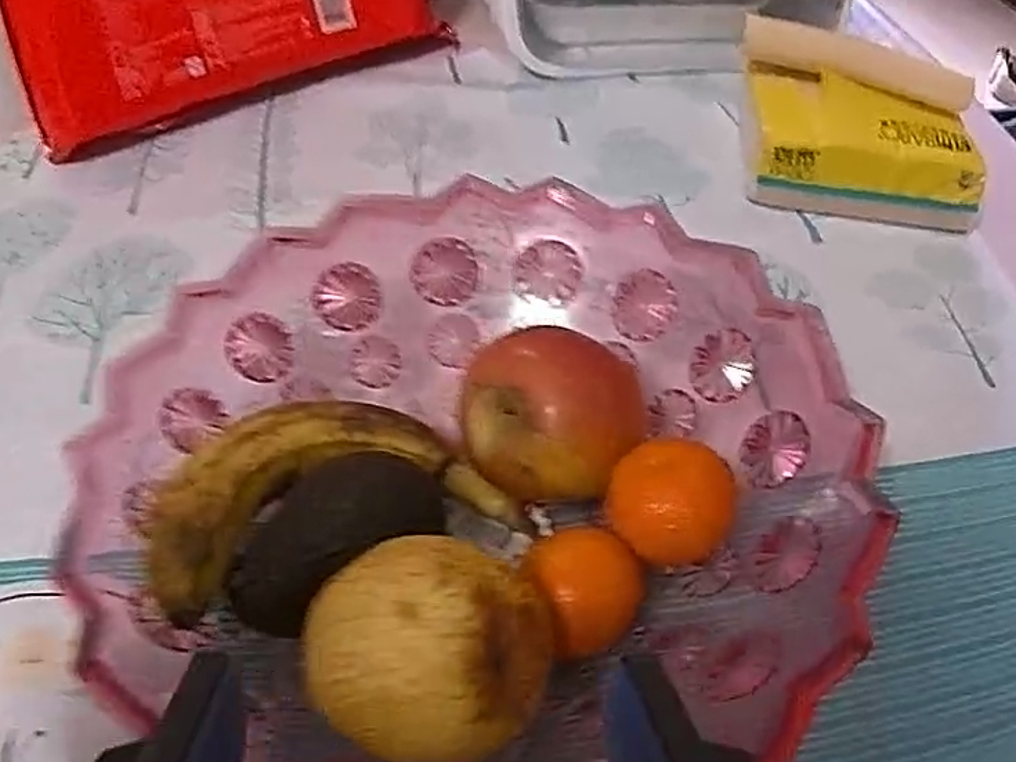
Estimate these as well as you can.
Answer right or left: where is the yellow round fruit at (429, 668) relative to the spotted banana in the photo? Right
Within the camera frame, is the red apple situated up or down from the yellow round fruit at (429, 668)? Up
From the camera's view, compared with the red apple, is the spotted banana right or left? Left
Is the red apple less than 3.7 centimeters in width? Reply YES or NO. NO
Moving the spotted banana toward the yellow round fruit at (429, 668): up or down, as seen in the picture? Down
